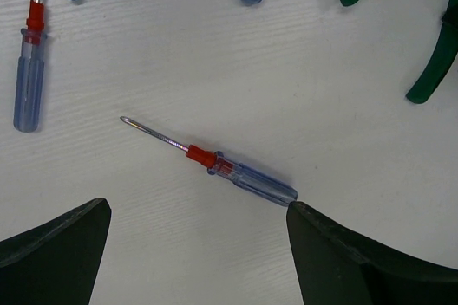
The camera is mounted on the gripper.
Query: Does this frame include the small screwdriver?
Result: Yep
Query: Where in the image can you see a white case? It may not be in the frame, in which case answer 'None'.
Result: None
